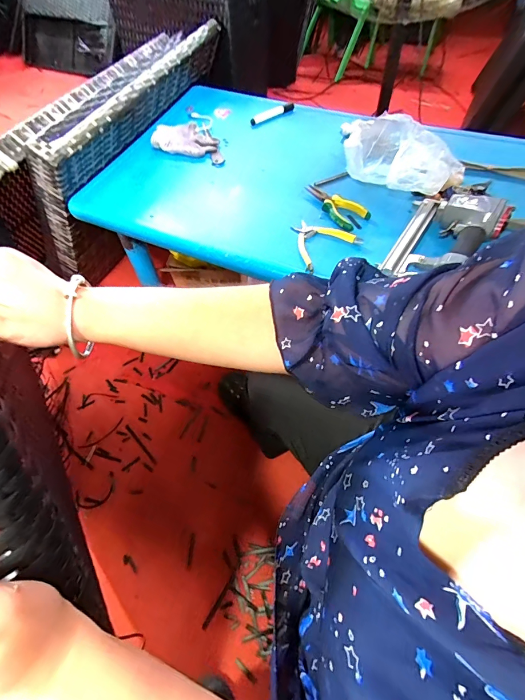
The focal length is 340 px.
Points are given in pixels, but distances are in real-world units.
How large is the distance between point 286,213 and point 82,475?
2.939 ft

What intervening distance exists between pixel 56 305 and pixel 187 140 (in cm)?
81.5

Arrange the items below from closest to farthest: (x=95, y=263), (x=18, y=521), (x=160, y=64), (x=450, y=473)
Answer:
(x=18, y=521)
(x=450, y=473)
(x=160, y=64)
(x=95, y=263)

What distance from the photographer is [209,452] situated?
3.234 ft

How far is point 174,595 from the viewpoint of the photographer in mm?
833

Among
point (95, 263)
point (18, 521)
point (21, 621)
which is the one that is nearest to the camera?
point (21, 621)

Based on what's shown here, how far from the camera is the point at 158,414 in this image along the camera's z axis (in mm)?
1068

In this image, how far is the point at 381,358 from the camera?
0.904ft

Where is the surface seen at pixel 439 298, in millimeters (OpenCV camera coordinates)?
(119, -34, 236)

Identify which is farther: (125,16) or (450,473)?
(125,16)

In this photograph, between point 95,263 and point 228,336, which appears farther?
point 95,263

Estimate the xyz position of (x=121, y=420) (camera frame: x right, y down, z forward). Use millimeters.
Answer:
(-446, 223, 1071)

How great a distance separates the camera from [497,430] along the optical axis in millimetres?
203

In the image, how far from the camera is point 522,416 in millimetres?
194

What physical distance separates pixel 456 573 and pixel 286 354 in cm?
19.6

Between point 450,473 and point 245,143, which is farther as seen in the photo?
point 245,143

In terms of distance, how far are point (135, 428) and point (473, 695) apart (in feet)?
3.354

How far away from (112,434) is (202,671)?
0.634m

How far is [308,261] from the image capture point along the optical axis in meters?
0.657

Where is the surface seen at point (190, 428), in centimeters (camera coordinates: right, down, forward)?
(-21.7, 23.6, 103.0)

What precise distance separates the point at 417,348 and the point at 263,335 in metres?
0.128

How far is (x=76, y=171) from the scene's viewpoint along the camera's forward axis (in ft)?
2.514

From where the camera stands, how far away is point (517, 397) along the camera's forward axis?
199mm
